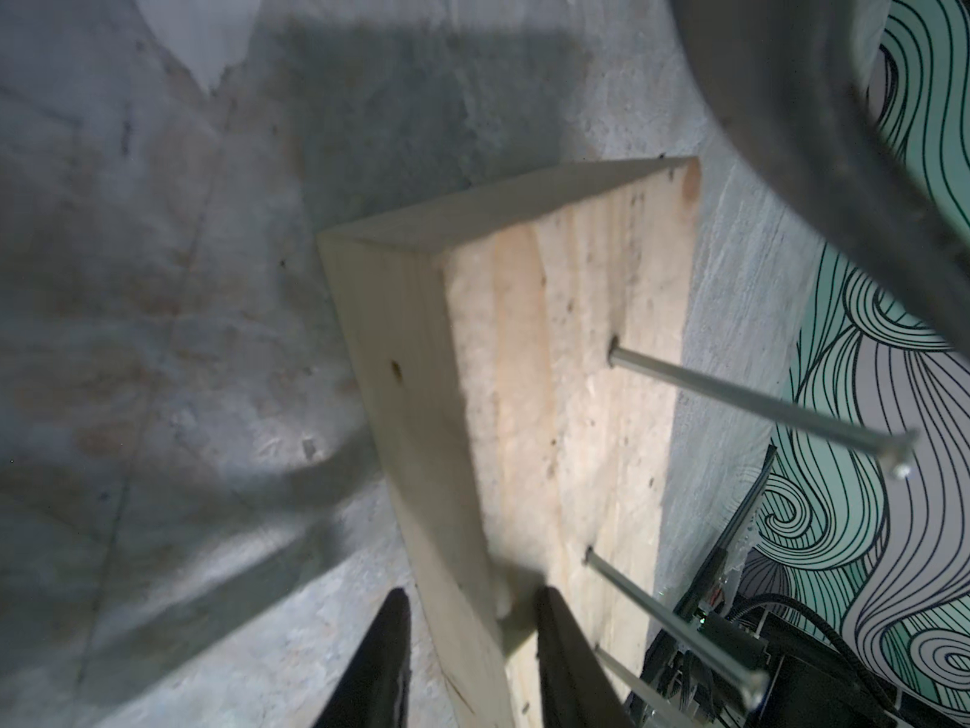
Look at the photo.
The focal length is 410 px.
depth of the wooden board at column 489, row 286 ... 5.7 centimetres.
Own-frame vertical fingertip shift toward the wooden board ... Up.
